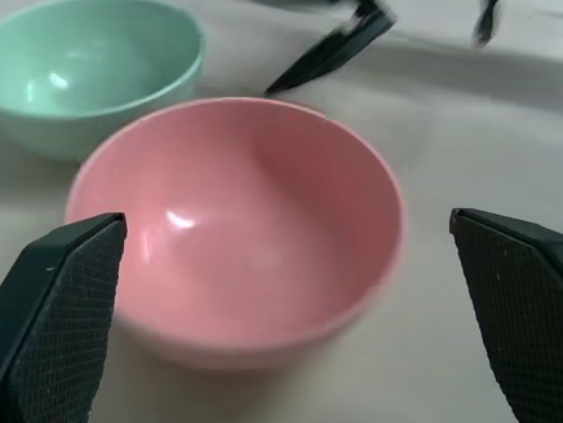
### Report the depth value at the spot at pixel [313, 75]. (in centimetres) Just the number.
29.7

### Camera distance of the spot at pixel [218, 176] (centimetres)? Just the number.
27.2

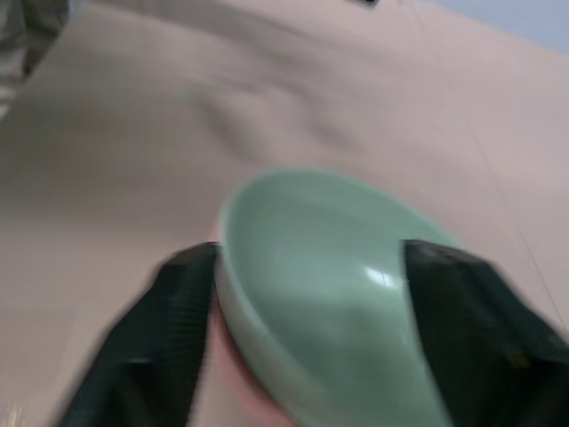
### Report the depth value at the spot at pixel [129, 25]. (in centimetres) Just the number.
30.7

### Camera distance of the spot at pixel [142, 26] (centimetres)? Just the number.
31.2

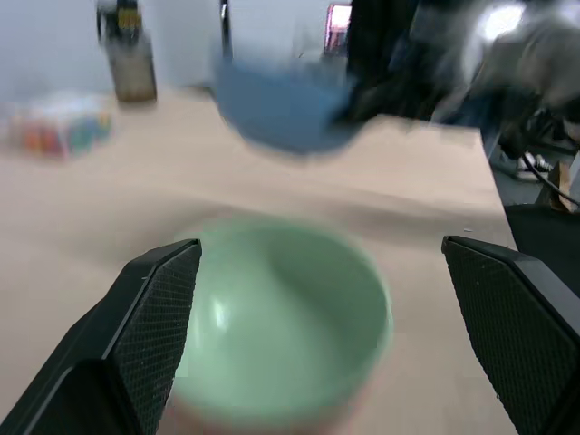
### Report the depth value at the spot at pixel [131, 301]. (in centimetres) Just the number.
6.5

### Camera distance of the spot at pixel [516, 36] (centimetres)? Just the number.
28.7

